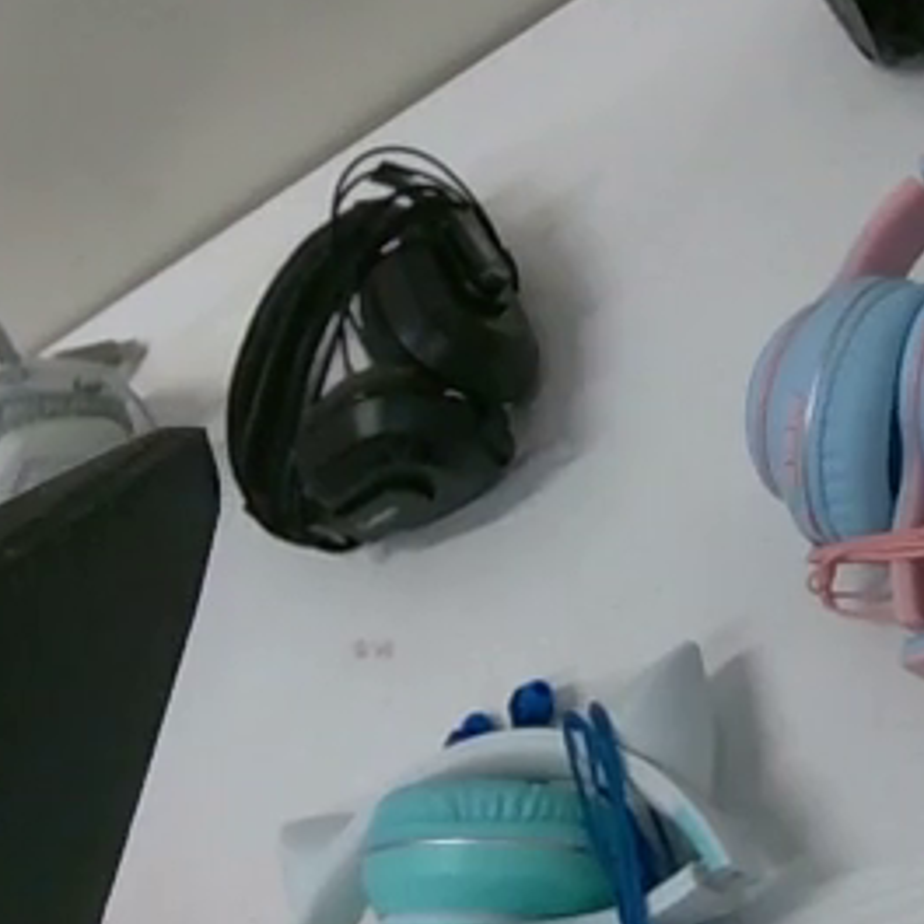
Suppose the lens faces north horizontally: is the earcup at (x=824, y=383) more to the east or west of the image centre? east
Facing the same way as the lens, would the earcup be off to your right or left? right
